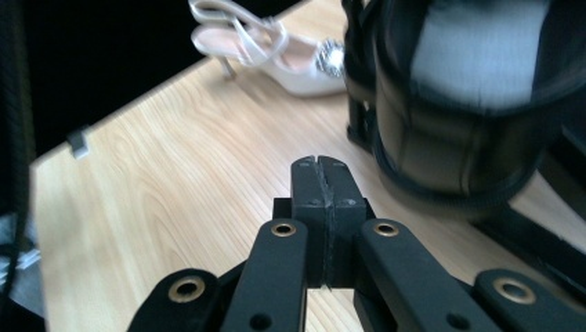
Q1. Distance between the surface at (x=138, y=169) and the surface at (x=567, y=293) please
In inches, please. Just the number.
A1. 16.6

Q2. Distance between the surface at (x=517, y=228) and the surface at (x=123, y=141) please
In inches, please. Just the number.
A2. 17.6

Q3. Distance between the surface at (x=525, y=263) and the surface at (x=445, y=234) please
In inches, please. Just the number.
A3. 2.2

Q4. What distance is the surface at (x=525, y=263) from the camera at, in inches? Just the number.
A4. 8.8

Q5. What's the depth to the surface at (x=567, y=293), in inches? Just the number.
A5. 8.2

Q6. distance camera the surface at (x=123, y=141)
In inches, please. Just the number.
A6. 16.0

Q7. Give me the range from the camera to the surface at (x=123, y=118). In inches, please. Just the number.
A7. 17.2

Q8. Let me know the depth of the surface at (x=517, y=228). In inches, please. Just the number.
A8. 9.0

